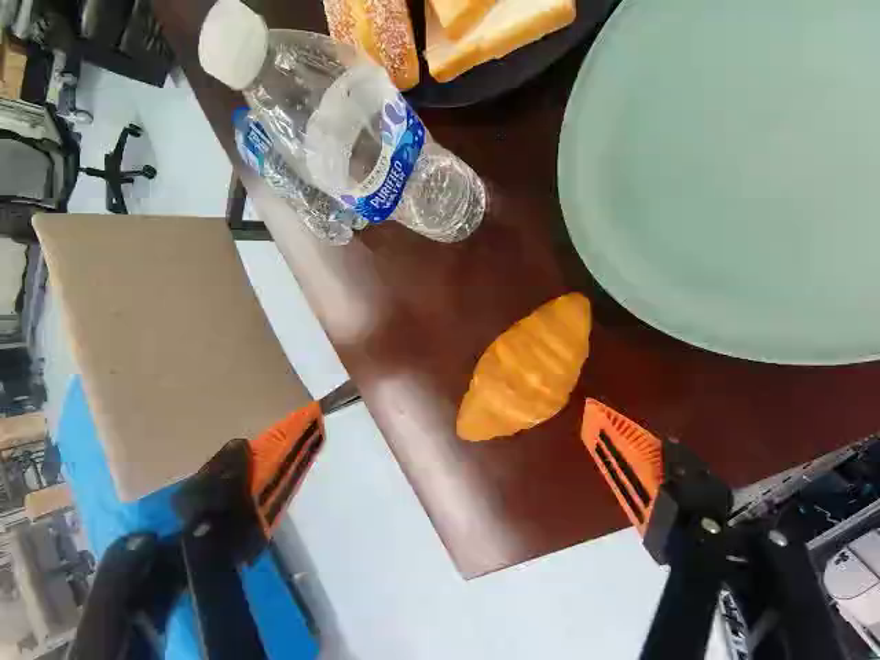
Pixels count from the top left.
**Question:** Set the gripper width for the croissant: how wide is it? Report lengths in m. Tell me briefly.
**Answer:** The croissant: about 0.065 m.

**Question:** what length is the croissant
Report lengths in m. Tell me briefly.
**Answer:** Looks like 0.107 m.

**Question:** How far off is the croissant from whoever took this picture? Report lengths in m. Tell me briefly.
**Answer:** I'd say 0.220 m.

